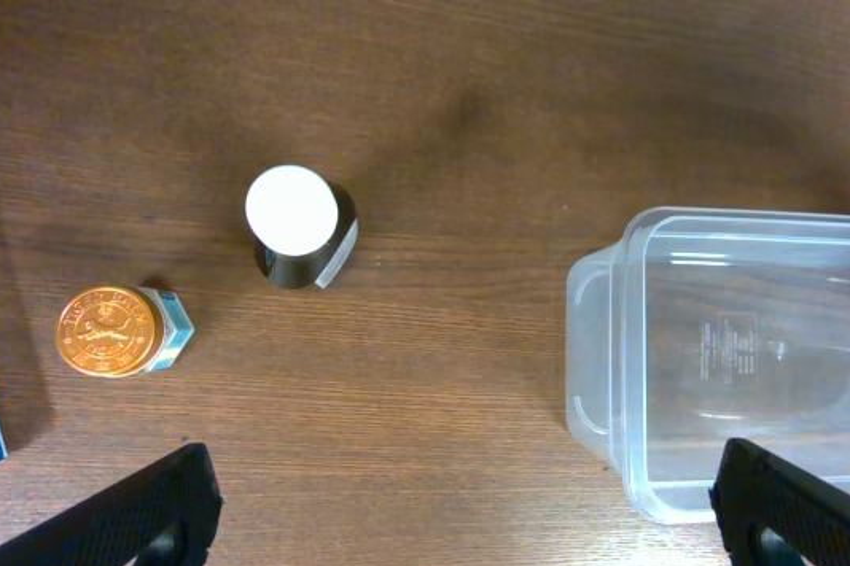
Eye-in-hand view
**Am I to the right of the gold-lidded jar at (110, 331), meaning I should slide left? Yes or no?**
Yes

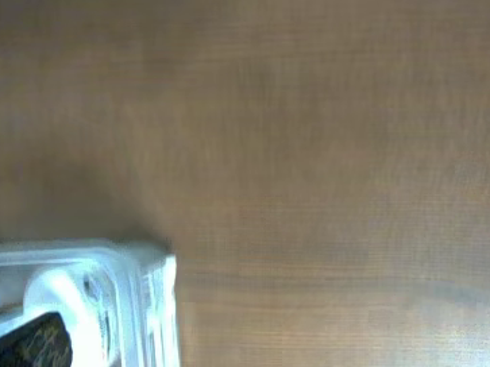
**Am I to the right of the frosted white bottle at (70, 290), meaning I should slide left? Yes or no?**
Yes

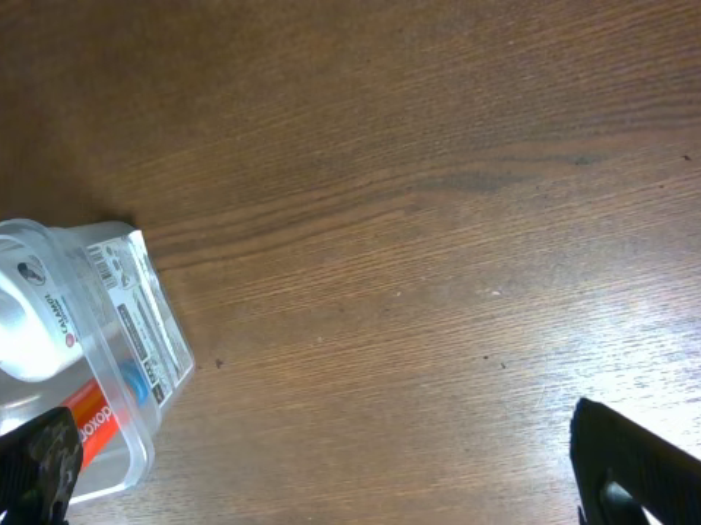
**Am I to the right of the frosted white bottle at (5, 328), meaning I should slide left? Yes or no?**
Yes

